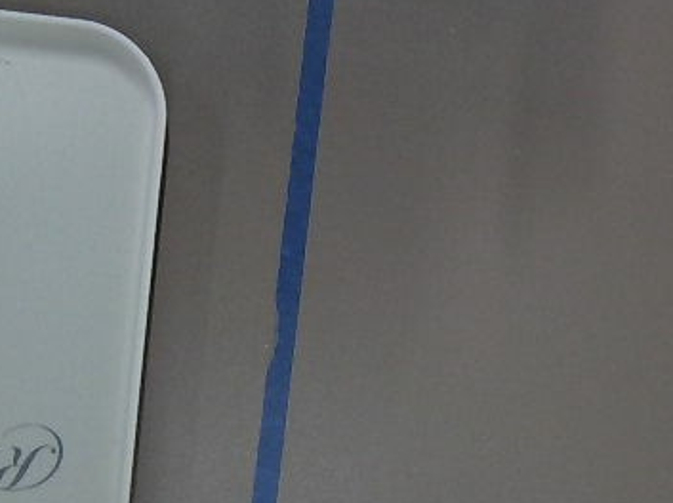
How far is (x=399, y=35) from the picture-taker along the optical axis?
35.6cm

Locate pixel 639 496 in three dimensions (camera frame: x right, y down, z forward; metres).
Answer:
(0.129, 0.104, 0.369)

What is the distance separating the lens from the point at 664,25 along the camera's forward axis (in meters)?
0.360

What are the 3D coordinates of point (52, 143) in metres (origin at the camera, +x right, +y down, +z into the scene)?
(-0.112, -0.042, 0.349)

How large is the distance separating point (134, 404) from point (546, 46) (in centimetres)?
22.1

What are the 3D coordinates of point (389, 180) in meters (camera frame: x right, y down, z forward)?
(0.022, -0.029, 0.358)

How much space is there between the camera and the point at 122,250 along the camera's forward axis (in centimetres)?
35.3

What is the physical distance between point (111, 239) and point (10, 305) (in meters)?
0.048

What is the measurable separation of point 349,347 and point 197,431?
71 millimetres

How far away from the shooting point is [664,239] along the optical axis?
365 mm

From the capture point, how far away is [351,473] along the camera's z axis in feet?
1.191

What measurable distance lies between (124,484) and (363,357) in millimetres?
109

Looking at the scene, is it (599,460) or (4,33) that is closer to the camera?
(4,33)

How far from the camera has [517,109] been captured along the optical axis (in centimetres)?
35.9

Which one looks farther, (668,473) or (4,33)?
(668,473)

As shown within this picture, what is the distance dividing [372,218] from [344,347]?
0.054 m

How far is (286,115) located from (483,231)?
0.305 feet

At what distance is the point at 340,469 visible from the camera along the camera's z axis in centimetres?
36.3

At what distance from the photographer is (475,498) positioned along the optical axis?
366 millimetres

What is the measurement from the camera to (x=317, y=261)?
35.9cm
